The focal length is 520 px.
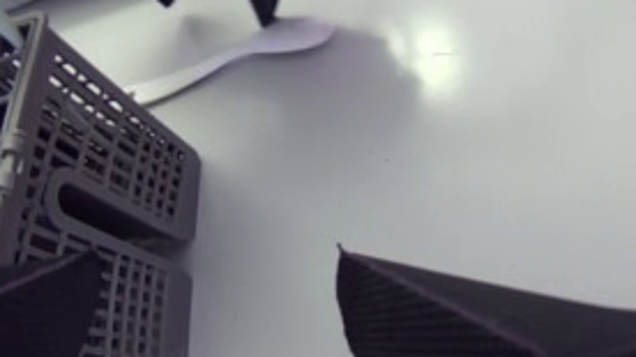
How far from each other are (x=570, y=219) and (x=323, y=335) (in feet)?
0.361

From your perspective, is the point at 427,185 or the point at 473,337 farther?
the point at 427,185

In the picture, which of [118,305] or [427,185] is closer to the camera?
[118,305]

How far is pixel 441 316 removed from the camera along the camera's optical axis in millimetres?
70

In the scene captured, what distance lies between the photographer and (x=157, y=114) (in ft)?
0.905

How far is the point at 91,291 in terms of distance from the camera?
9.7 cm

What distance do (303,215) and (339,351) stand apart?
62 millimetres

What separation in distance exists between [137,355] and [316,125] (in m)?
0.130

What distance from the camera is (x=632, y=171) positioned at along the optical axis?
0.626 ft

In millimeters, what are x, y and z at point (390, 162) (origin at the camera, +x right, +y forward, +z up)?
(32, 227, 7)

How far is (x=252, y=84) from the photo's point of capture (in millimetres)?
263

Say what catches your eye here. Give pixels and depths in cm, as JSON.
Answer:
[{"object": "basket", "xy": [10, 169], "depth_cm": 13.1}]

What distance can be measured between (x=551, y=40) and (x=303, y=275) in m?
0.155

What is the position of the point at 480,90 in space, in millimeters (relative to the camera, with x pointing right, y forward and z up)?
(73, 224, 37)

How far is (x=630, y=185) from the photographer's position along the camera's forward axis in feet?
0.621

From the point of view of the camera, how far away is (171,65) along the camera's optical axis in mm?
285

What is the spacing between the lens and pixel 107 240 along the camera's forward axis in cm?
17.9
